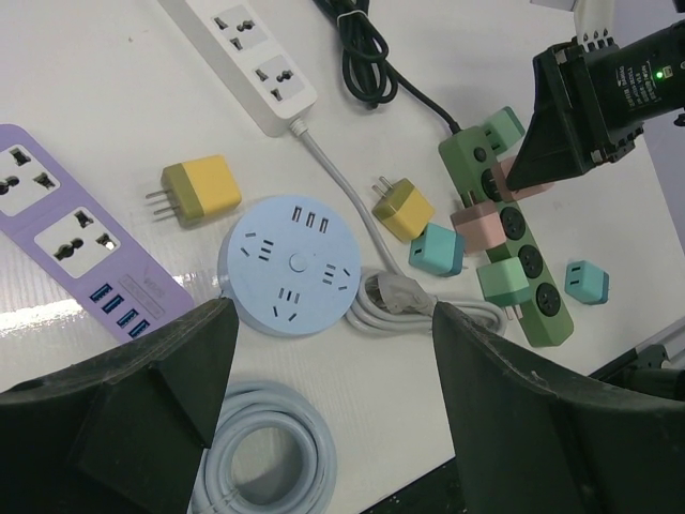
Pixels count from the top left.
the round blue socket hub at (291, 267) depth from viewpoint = 31.3 centimeters
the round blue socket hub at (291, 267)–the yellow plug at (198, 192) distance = 8.5 centimeters
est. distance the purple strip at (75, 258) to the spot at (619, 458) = 27.9 centimeters
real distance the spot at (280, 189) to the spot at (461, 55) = 30.4 centimeters
